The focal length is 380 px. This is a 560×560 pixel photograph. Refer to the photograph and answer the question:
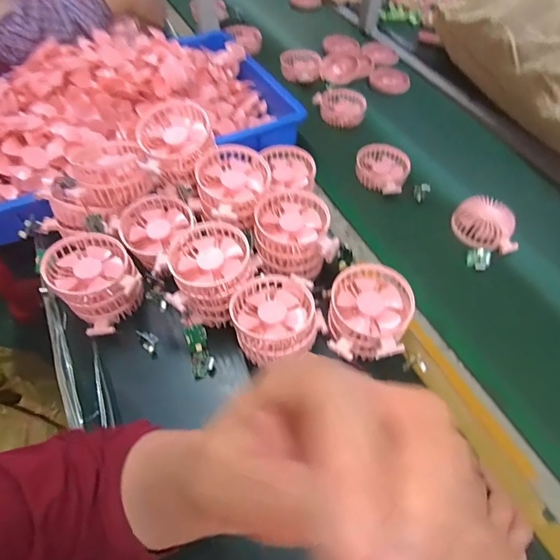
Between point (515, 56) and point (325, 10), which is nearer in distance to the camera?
point (515, 56)

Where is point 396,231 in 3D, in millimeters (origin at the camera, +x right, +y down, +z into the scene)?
(268, -110, 862)

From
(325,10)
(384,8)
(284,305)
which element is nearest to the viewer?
(284,305)

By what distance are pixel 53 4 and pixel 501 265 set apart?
1021 millimetres

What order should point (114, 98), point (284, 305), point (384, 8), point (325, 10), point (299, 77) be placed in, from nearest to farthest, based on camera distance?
point (284, 305)
point (114, 98)
point (299, 77)
point (384, 8)
point (325, 10)

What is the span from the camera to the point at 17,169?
0.541 meters

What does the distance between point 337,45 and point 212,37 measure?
12.66 inches

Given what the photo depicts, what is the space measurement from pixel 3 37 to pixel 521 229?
1058mm

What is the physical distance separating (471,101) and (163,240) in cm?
78.0

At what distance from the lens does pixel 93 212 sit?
49.5 centimetres

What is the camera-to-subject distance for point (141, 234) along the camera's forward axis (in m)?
0.505

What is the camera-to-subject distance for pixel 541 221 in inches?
28.22

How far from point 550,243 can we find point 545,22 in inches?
15.74

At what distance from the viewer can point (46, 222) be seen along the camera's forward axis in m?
0.520

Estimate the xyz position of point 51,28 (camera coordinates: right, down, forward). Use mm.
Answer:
(-445, -489, 767)

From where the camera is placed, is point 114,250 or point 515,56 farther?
point 515,56

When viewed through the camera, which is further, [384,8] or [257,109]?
[384,8]

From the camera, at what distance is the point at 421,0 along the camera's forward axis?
3.852 feet

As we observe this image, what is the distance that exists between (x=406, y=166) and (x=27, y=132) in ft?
1.892

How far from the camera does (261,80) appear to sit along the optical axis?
29.34 inches

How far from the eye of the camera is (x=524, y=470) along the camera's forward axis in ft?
1.261

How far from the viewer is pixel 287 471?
1.340ft

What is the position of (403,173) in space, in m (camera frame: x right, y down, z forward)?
(0.209, -0.179, 0.637)
